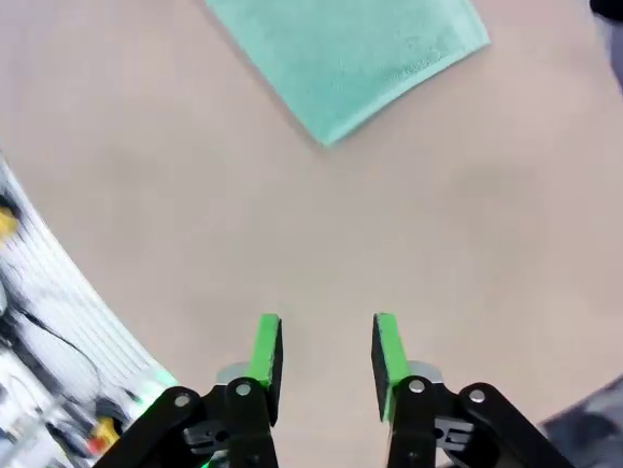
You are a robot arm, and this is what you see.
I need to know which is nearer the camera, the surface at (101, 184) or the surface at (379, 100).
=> the surface at (379, 100)
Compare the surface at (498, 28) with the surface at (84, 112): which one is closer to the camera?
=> the surface at (498, 28)
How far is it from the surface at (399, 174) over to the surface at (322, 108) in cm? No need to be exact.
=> approximately 8 centimetres
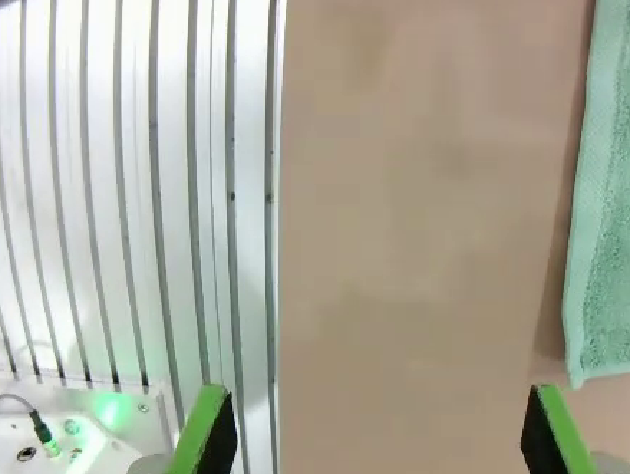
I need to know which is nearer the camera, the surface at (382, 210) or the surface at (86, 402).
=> the surface at (382, 210)
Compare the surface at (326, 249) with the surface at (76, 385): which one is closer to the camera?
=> the surface at (326, 249)
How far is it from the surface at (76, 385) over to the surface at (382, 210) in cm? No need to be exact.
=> approximately 37 centimetres
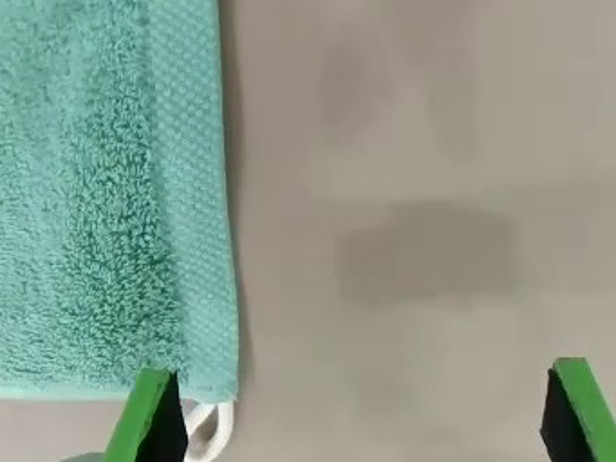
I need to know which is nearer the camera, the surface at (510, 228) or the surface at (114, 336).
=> the surface at (510, 228)
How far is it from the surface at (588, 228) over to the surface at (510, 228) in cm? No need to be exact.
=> approximately 2 centimetres
